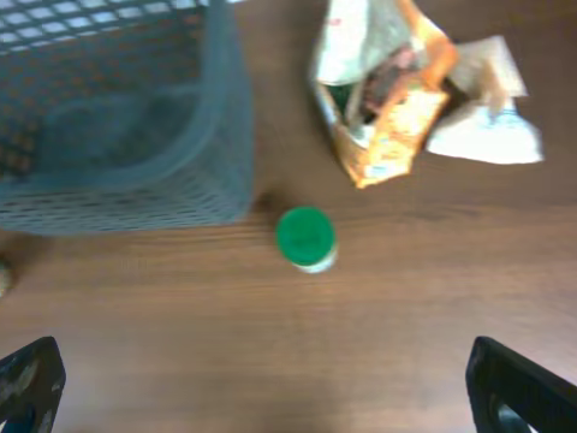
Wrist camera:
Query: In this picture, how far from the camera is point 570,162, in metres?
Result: Approximately 0.500 m
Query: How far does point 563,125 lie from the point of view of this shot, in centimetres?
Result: Approximately 51.5 cm
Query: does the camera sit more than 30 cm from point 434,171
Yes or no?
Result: Yes
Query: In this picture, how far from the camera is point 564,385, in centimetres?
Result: Approximately 7.2 cm
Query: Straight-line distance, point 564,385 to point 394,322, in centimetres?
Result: Approximately 42.6 cm
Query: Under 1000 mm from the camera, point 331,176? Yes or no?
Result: Yes
